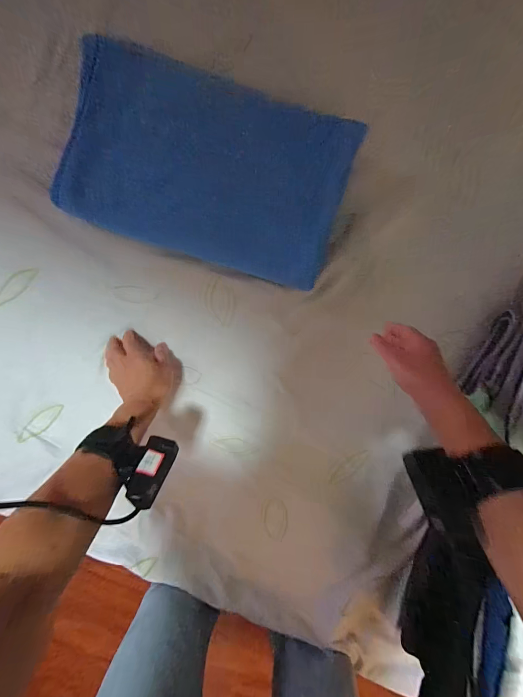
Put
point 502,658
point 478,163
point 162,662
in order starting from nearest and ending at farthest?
point 502,658 < point 162,662 < point 478,163

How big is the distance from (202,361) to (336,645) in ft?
1.509

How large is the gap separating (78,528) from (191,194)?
0.403 meters

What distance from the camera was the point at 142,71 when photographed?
0.387m

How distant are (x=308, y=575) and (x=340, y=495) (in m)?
0.126

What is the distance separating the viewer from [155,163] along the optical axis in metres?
0.406

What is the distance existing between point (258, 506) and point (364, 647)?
0.264 metres

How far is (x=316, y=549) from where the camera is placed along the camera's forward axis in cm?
47.1

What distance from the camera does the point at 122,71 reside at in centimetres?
38.4

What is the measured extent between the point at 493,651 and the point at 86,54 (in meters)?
0.850

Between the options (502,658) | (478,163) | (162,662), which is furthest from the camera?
(478,163)

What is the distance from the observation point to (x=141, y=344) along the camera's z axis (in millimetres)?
443

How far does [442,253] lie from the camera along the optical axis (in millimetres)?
484

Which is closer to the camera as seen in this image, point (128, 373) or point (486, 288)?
point (128, 373)

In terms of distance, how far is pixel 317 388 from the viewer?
485 mm

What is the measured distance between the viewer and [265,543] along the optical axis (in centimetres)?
47.7

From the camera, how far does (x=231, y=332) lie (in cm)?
47.5

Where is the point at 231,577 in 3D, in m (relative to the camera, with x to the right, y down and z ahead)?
(-0.044, 0.345, 0.463)

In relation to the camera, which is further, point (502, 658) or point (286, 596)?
point (286, 596)

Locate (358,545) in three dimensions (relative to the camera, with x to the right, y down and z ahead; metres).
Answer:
(0.147, 0.300, 0.470)

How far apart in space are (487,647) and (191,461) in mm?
421

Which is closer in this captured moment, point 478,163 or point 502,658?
point 502,658

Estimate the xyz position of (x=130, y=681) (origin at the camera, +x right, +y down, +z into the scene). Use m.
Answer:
(-0.155, 0.392, 0.362)
